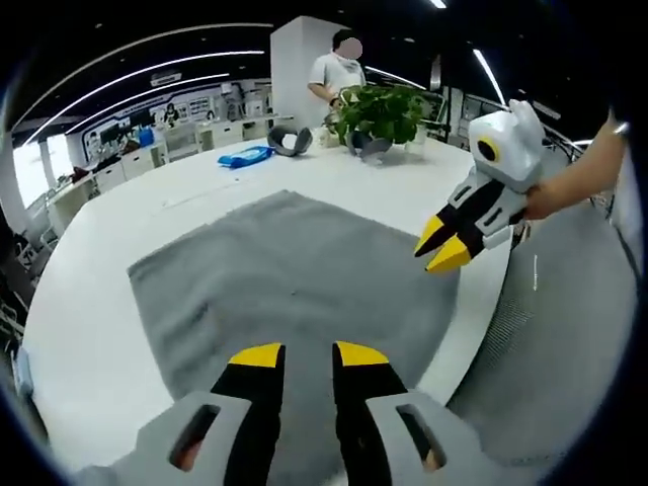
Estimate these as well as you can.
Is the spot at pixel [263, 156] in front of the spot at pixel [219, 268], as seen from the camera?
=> no
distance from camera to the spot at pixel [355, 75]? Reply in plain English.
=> I'd say 128.9cm.
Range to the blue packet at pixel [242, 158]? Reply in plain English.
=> I'd estimate 59.9cm.
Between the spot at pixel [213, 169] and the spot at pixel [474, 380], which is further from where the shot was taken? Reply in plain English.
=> The spot at pixel [213, 169] lies farther out.
